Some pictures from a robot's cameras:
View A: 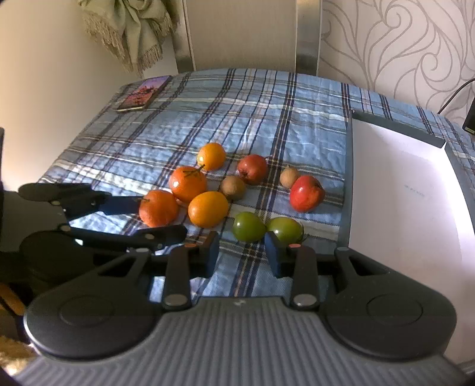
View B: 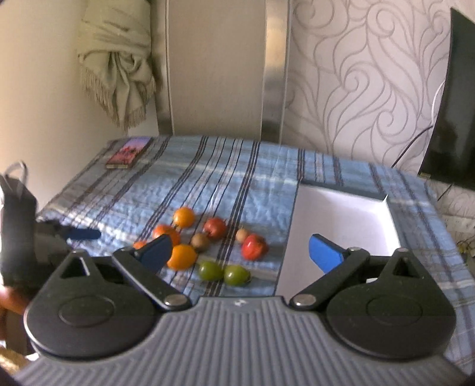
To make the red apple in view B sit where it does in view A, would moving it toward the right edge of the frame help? yes
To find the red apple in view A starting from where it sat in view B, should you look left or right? right
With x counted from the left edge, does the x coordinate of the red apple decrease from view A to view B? yes
